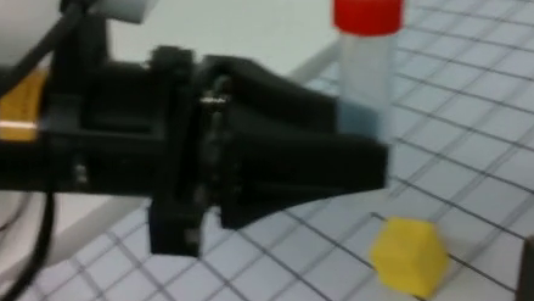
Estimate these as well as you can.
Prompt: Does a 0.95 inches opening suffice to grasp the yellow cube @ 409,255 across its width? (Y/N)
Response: N

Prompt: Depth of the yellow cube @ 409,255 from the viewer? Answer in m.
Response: 0.457 metres

